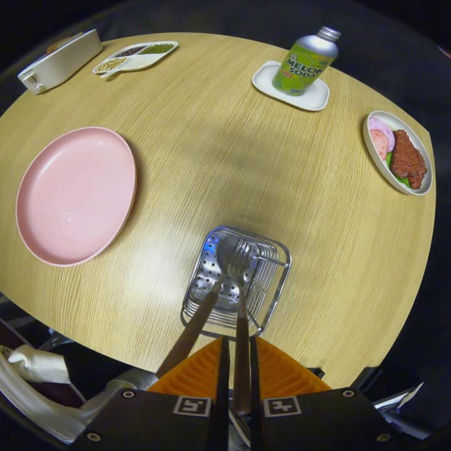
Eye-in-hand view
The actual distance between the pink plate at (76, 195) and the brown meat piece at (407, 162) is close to 53 centimeters.
